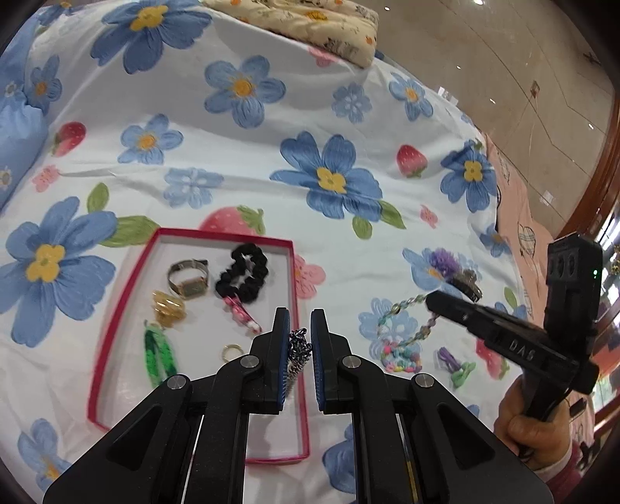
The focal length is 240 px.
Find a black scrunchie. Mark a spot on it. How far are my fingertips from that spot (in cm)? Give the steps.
Where the fingertips would meet: at (298, 317), depth ≈ 13.1 cm
Black scrunchie: at (248, 289), depth ≈ 29.0 cm
Forward = object depth − fingertip depth = 29.0 − 13.1 = 15.9 cm
Right of the fingertips ≈ -6.2 cm
Down from the fingertips ≈ 0.8 cm
Total distance = √(forward² + right² + down²) = √(15.9² + (-6.2)² + 0.8²) = 17.1 cm
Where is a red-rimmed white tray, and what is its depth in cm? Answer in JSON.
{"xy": [276, 440], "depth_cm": 18.0}
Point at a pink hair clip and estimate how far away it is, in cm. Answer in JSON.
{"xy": [237, 310], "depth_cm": 26.6}
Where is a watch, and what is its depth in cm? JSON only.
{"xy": [192, 287], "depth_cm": 27.4}
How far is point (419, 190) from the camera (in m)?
0.644
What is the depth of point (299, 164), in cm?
52.8
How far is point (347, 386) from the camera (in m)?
0.071
